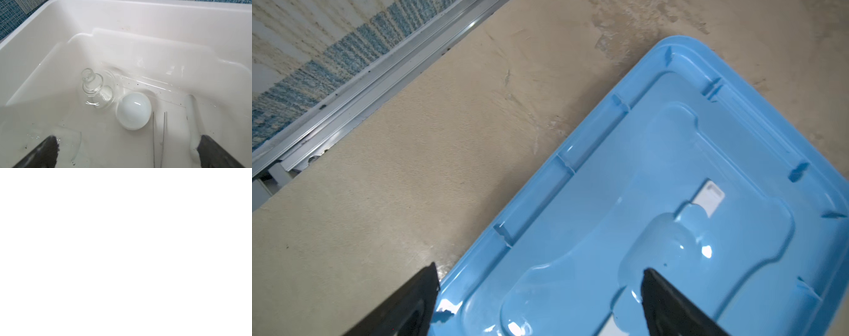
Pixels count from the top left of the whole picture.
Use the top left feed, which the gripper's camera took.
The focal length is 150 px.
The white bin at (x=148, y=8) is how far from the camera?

About 8.6 in.

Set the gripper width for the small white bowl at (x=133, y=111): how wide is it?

About 2.7 in.

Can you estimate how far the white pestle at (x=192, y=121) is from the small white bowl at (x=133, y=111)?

About 4.1 in.

